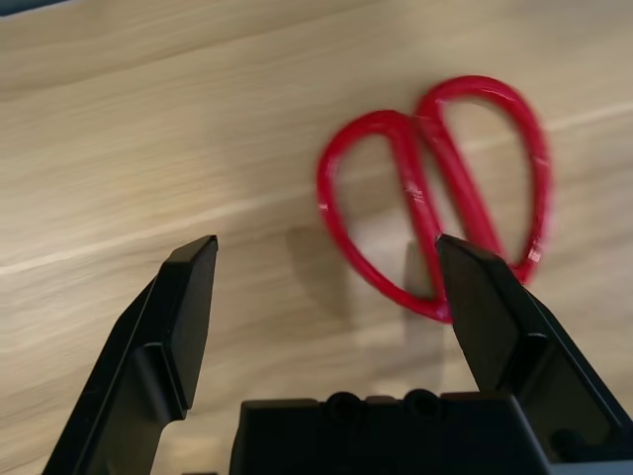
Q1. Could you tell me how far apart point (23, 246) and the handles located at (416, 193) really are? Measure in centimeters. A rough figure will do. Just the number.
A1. 16

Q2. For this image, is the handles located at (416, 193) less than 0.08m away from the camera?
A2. No.

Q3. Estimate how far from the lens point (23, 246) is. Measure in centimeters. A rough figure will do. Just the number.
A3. 16

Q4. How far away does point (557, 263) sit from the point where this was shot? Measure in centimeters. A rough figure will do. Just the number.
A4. 15

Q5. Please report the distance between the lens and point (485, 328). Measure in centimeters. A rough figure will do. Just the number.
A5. 10

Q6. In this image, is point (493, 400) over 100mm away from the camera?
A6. No.

